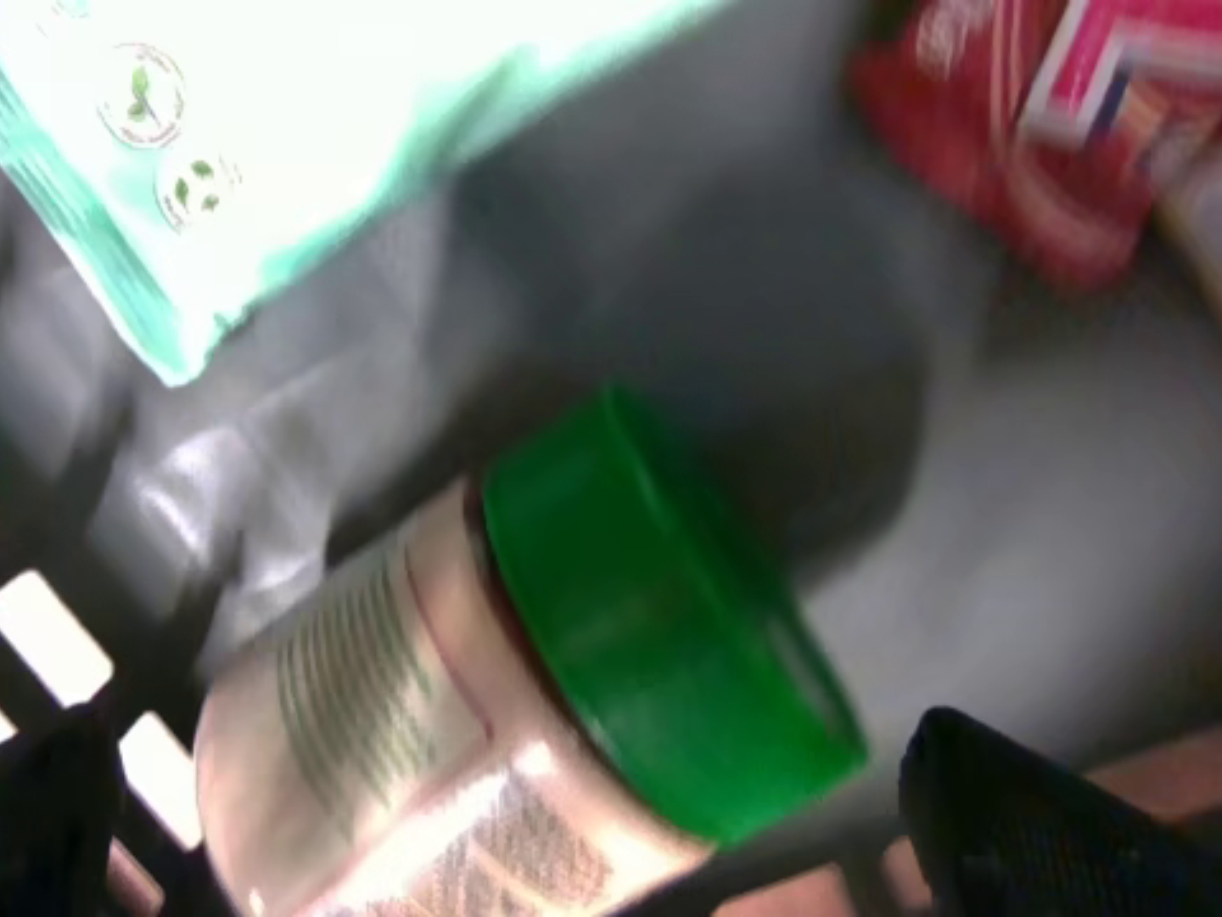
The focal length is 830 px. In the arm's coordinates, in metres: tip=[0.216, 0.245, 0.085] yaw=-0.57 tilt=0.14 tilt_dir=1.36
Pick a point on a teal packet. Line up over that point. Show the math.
Teal packet: at (207, 128)
Going straight down, the gripper lands at: (496, 752)
Gap right in the picture ≈ -0.046 m
Gap up in the picture ≈ 0.069 m
Picture right, in the arm's axes = (cos(yaw), sin(yaw)) = (cos(-0.57), sin(-0.57)) = (0.842, -0.540)
Picture up, in the arm's axes = (-sin(yaw), cos(yaw)) = (0.540, 0.842)
Move = gap right × picture right + gap up × picture up = -0.046 × (0.842, -0.540) + 0.069 × (0.540, 0.842) = (-0.001, 0.083) m
Target = tip + move = (0.216, 0.245) + (-0.001, 0.083) = (0.215, 0.328) m
Distance to move = √((-0.001)² + 0.083²) = 0.083 m
Lined up before the move (within 0.02 m)? 0.083 ≥ 0.02, so no
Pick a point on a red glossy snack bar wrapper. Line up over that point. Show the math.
Red glossy snack bar wrapper: at (1045, 103)
Going straight down, the gripper lands at: (496, 752)
Gap right in the picture ≈ 0.075 m
Gap up in the picture ≈ 0.073 m
Picture right, in the arm's axes = (cos(yaw), sin(yaw)) = (cos(-0.57), sin(-0.57)) = (0.842, -0.540)
Picture up, in the arm's axes = (-sin(yaw), cos(yaw)) = (0.540, 0.842)
Move = gap right × picture right + gap up × picture up = 0.075 × (0.842, -0.540) + 0.073 × (0.540, 0.842) = (0.103, 0.021) m
Target = tip + move = (0.216, 0.245) + (0.103, 0.021) = (0.319, 0.266) m
Distance to move = √(0.103² + 0.021²) = 0.105 m
Lined up before the move (within 0.02 m)? 0.105 ≥ 0.02, so no
